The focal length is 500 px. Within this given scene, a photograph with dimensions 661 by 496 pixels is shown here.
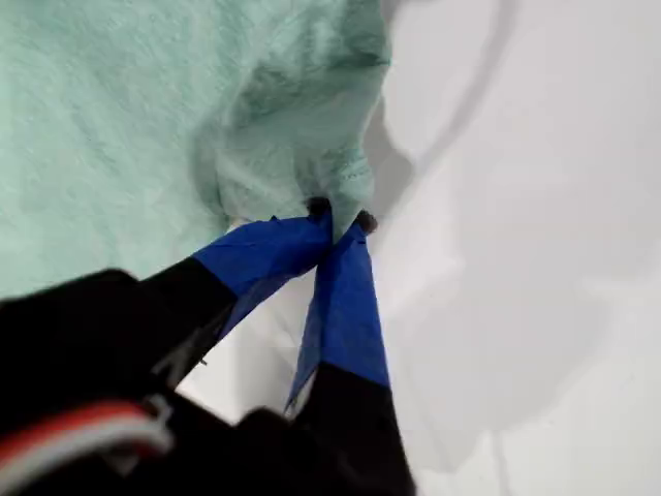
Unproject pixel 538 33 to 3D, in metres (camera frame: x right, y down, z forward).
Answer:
(0.077, -0.078, 0.187)

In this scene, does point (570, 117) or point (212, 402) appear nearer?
point (570, 117)

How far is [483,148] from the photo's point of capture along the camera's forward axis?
208 mm

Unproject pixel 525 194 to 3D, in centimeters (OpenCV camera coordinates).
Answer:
(8.3, -2.2, 21.2)

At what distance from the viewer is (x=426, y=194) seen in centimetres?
22.2

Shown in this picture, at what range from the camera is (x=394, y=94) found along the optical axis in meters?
0.21

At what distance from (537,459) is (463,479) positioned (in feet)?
0.14

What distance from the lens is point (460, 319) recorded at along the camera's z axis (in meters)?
0.24

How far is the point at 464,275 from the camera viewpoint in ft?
0.77

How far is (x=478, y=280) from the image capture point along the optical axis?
23.3 cm

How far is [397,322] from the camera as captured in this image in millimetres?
253

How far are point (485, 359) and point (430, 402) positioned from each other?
41mm

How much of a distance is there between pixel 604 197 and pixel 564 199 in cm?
1.5

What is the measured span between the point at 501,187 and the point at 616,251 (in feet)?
0.18

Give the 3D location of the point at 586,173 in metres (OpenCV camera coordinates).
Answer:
(0.103, -0.030, 0.203)

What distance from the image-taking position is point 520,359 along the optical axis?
0.805 ft

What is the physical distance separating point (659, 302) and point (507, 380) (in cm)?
7.6

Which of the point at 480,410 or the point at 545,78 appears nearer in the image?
the point at 545,78

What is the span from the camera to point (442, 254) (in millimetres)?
232

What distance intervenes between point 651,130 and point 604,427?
14.5 cm

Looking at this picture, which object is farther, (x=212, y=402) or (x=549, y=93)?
(x=212, y=402)
